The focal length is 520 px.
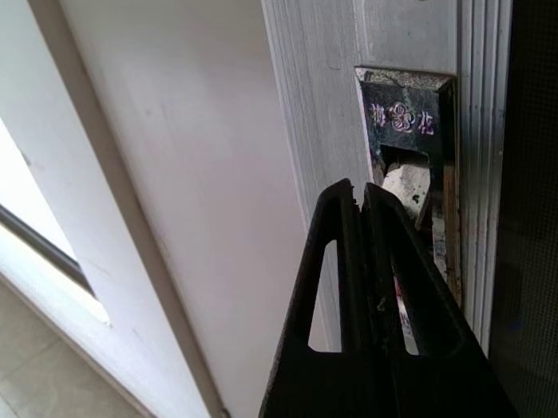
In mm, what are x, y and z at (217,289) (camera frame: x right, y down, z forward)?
(-98, 130, 849)

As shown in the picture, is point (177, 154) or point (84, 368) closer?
point (177, 154)

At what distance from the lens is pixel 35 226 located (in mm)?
1835

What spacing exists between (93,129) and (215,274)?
0.956 feet

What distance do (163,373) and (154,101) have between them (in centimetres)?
85.2

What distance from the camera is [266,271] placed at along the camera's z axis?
0.697 m

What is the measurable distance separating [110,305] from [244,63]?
3.198 feet

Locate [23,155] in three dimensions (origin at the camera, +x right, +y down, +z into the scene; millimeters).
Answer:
(-535, -112, 1128)

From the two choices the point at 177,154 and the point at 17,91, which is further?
the point at 17,91

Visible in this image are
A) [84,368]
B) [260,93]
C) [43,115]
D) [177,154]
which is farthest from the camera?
[84,368]

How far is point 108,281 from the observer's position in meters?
1.199

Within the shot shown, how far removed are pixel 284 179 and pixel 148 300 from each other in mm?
607

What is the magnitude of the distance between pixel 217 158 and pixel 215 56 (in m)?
0.139

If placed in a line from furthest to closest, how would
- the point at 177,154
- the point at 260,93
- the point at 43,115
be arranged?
the point at 43,115 → the point at 177,154 → the point at 260,93

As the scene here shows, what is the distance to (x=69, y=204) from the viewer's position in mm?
1088

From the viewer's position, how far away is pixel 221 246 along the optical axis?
75.6cm

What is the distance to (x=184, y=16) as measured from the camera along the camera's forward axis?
52.4 centimetres

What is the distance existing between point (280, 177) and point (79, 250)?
0.828m

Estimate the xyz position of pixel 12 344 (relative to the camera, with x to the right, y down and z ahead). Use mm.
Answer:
(-1107, 564, 2229)

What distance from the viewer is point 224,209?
0.687 metres

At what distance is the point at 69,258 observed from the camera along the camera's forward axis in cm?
168.0

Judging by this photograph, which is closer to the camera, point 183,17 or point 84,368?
point 183,17

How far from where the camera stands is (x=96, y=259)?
1.170 meters
